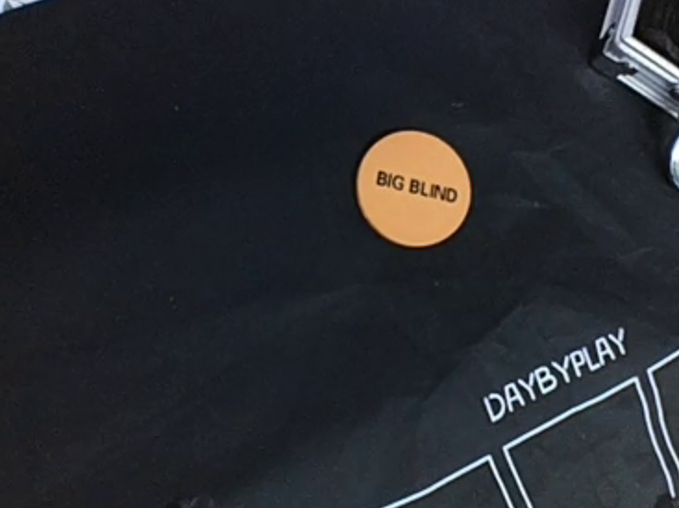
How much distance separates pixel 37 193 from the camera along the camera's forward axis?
0.758 ft

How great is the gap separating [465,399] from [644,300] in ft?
0.327

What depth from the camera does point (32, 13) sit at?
23.9cm

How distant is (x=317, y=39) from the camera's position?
0.259m

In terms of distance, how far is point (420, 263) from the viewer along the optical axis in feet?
0.831

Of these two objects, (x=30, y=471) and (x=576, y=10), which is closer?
(x=30, y=471)

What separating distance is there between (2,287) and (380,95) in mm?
173

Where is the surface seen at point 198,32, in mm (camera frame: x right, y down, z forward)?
(-61, -92, 251)

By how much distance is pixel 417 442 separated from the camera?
0.242m

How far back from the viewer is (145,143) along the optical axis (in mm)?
241

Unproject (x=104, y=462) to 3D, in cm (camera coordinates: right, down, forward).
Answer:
(-9.1, 7.9, 22.2)

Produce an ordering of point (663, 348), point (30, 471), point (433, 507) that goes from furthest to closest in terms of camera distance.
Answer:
point (663, 348)
point (433, 507)
point (30, 471)

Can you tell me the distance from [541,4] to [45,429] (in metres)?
0.291

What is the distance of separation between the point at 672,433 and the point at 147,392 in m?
0.232

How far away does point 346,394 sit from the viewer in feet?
0.790

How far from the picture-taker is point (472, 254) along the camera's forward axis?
0.845 ft

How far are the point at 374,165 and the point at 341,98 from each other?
32mm

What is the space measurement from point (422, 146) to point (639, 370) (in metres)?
0.142

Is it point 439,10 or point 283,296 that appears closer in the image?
point 283,296

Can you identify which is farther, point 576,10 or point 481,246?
point 576,10

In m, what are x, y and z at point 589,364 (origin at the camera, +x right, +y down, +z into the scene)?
(0.108, 0.050, 0.259)

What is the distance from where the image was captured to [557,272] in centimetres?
26.2

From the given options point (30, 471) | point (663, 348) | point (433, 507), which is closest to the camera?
point (30, 471)
